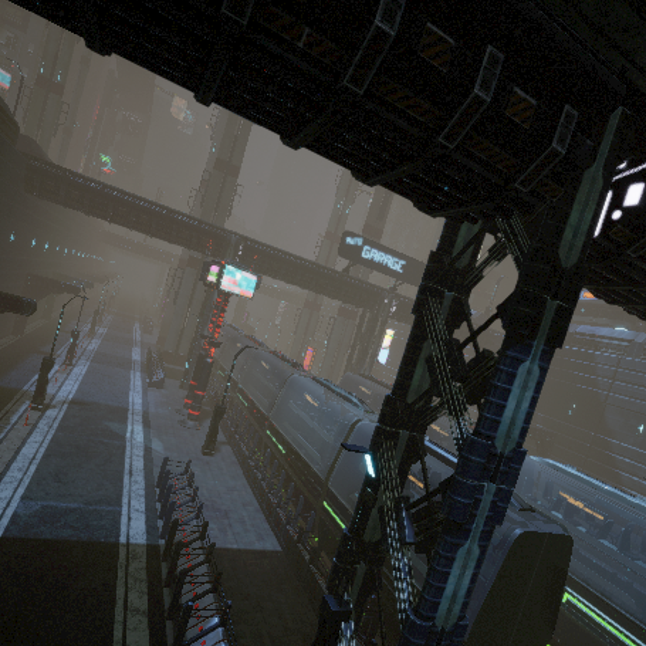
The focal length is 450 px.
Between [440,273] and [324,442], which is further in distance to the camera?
[324,442]

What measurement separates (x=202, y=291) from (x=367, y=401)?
2100 cm

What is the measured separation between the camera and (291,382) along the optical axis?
24.1m

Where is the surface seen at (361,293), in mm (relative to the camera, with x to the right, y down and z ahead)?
(3407, -2369, 38733)

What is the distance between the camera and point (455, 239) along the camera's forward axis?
9048 millimetres

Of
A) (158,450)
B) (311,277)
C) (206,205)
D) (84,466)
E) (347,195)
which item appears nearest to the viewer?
(84,466)

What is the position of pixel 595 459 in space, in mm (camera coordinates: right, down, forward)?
(20112, 10036, 31177)

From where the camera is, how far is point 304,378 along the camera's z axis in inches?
956

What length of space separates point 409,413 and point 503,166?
16.8ft

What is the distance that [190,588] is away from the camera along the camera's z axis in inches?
430

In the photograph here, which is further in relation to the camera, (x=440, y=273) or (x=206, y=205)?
(x=206, y=205)

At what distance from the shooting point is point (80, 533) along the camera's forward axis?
12.9 m

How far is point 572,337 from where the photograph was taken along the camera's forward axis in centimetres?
3661

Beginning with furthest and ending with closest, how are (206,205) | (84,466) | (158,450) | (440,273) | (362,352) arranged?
(206,205) → (362,352) → (158,450) → (84,466) → (440,273)

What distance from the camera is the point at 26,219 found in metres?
32.6

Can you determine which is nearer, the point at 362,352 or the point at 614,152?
the point at 614,152

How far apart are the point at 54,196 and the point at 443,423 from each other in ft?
128

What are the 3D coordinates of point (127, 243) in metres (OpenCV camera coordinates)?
(-33.24, -13.17, 82.64)

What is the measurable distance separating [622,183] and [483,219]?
7.23ft

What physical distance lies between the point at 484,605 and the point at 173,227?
98.0 feet

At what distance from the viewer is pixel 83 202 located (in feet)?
101

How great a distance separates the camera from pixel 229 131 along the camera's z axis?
4322cm

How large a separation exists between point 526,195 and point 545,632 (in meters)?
10.0
